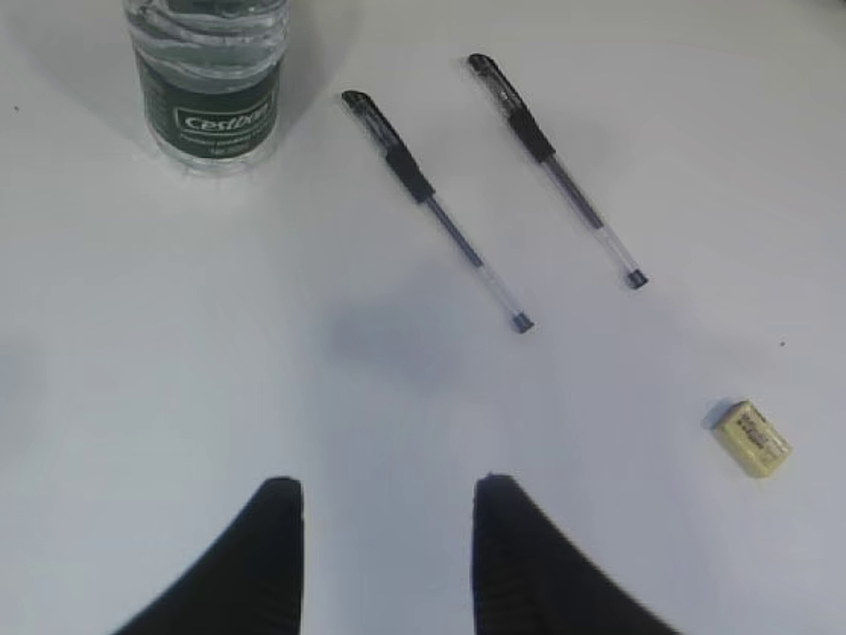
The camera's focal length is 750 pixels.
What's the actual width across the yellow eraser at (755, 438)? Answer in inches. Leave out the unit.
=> 0.9
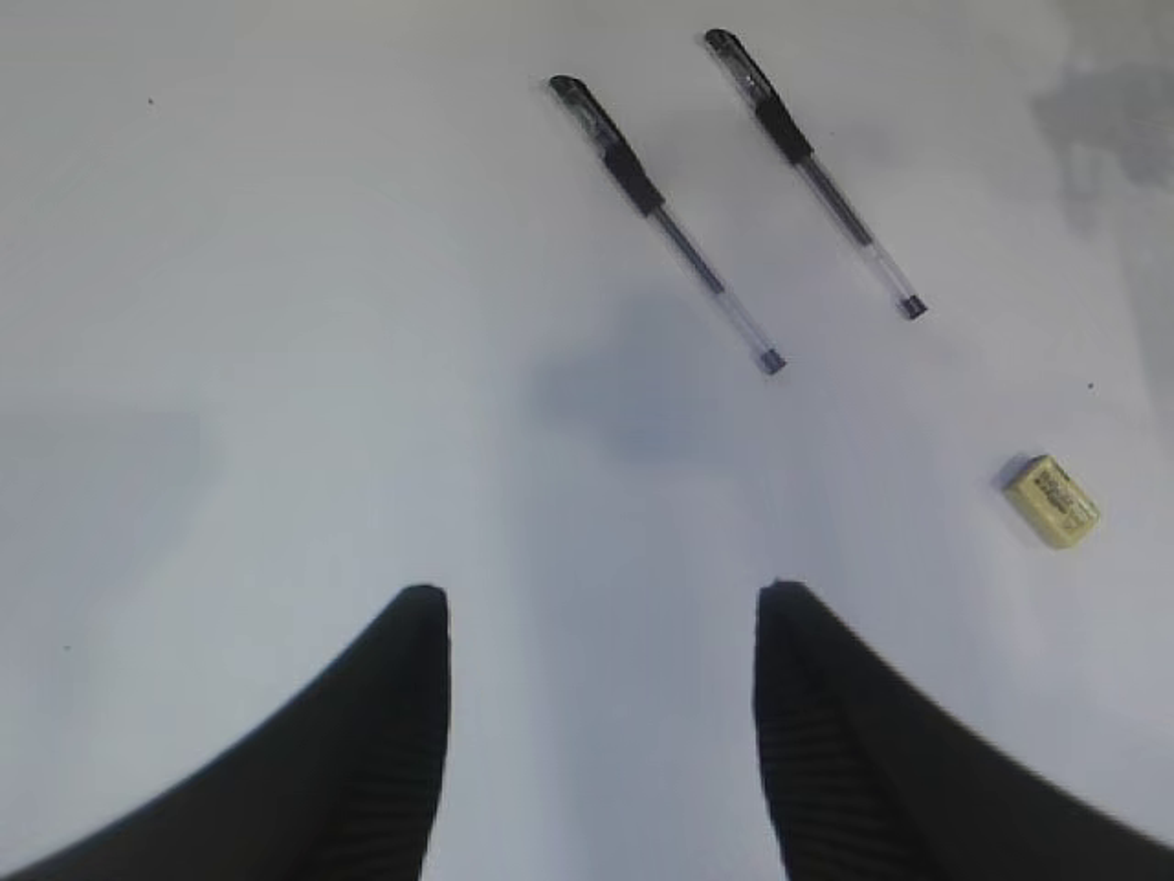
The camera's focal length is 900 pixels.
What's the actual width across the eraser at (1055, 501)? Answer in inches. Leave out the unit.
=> 0.9
